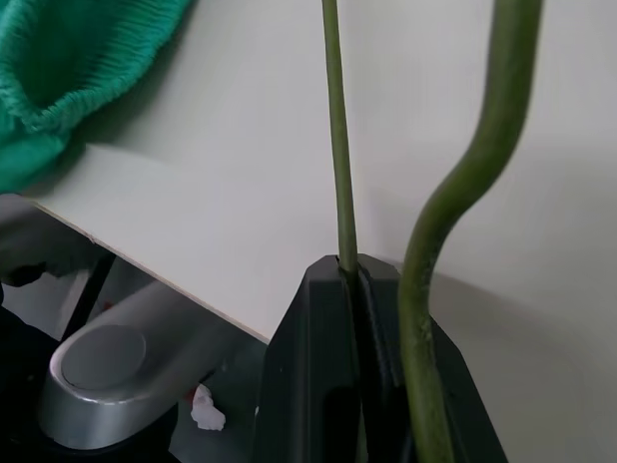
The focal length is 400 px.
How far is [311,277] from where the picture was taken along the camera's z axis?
7.7 cm

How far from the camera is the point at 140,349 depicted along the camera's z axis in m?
0.279

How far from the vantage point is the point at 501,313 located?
85mm

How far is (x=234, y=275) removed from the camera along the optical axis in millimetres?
126

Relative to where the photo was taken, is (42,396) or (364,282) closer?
(364,282)

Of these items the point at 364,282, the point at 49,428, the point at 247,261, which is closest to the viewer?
the point at 364,282

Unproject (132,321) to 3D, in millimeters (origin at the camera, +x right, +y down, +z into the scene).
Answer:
(-129, 66, 286)

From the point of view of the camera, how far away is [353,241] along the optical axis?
3.40 inches

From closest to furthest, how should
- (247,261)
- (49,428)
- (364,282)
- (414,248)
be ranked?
(414,248), (364,282), (247,261), (49,428)

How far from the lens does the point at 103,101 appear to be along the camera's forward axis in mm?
152

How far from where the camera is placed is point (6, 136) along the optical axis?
0.515ft

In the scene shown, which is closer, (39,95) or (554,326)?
(554,326)

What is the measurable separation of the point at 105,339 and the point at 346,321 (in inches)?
10.12

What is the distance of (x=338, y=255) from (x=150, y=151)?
108 mm

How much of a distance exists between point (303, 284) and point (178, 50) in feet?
0.427

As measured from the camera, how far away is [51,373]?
26.2 cm

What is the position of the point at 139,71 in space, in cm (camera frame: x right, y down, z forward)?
(-6.9, -6.5, 15.8)

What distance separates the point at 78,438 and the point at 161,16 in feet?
0.867

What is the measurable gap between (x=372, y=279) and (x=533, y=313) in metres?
0.037

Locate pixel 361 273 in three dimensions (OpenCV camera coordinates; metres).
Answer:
(0.011, 0.009, 0.080)

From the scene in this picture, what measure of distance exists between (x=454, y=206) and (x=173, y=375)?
0.294 metres

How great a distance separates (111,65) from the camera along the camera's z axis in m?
0.162
